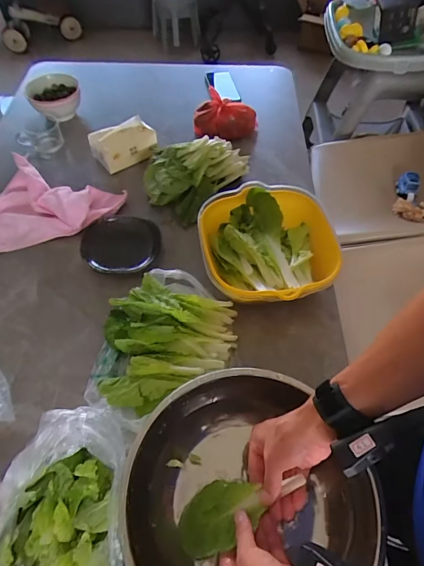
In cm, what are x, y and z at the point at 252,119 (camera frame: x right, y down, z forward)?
(10.2, -41.5, 95.7)

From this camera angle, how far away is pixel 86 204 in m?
0.739

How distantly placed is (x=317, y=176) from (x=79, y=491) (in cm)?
125.6

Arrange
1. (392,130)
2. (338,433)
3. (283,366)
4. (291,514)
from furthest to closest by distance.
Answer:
(392,130)
(283,366)
(291,514)
(338,433)

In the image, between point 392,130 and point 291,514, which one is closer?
point 291,514

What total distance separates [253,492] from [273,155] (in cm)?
74.2

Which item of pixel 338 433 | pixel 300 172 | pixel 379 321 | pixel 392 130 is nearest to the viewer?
pixel 338 433

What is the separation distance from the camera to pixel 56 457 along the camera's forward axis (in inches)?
19.26

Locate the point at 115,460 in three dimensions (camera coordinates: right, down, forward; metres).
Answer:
(-0.119, 0.219, 0.463)

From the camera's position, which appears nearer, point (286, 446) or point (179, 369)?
point (286, 446)

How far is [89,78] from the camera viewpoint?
3.400 feet

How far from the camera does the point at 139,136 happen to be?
856 millimetres

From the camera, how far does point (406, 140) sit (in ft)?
4.342

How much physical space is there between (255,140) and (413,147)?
70.3cm

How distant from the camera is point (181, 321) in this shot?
0.610 meters

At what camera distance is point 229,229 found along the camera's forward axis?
0.685m

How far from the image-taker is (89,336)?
2.107ft

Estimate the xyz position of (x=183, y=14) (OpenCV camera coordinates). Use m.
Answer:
(-0.180, -1.716, 2.402)

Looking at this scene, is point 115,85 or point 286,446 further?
point 115,85

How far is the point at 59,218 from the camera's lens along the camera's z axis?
2.455 ft

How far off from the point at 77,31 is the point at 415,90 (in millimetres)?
2010

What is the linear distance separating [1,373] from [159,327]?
26.0cm

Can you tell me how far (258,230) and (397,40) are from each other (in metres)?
1.152
